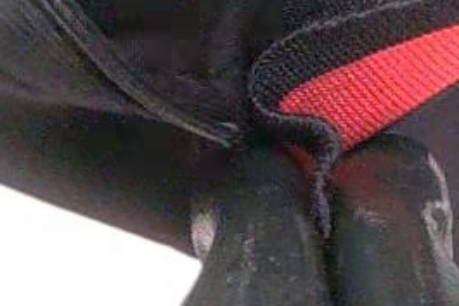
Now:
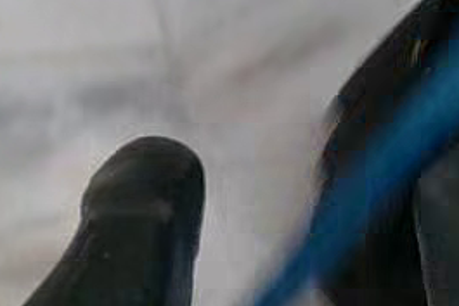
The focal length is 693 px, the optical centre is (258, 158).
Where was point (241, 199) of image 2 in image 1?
hidden
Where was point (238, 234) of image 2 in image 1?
hidden
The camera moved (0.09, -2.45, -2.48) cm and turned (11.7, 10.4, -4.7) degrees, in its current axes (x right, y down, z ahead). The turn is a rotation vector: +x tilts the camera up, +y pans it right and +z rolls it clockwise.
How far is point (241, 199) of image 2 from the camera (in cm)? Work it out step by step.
Match in image 1: hidden, so can't triangulate
Depth by eye ≈ 79.5 cm
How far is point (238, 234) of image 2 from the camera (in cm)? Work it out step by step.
Match in image 1: hidden, so can't triangulate
Depth by eye ≈ 77.8 cm
